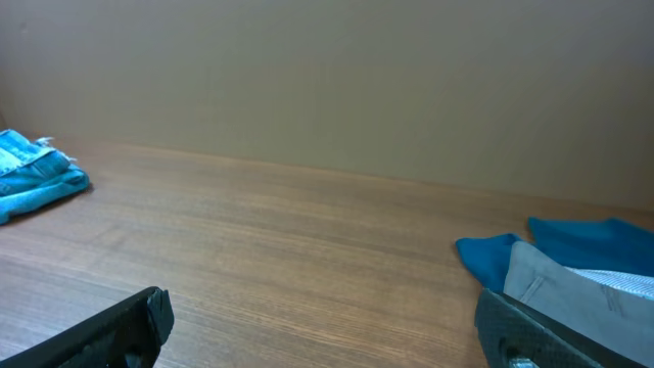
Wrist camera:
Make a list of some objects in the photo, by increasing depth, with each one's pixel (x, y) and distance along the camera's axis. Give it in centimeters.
- blue denim garment: [610, 244]; 43.5 cm
- blue denim garment: [35, 175]; 49.7 cm

